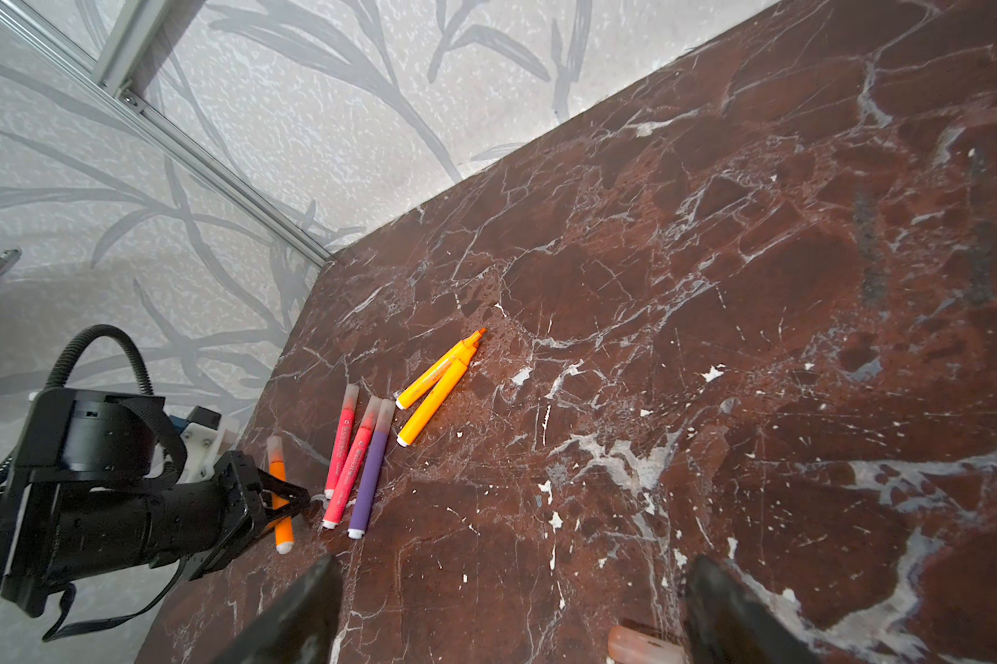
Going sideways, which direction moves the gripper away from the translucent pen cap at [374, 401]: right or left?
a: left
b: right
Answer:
b: right
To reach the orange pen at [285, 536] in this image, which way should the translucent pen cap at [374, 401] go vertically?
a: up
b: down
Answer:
b: down
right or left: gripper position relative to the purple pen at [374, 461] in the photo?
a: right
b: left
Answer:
a: right
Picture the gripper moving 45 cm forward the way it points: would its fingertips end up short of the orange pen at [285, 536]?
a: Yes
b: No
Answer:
b: No
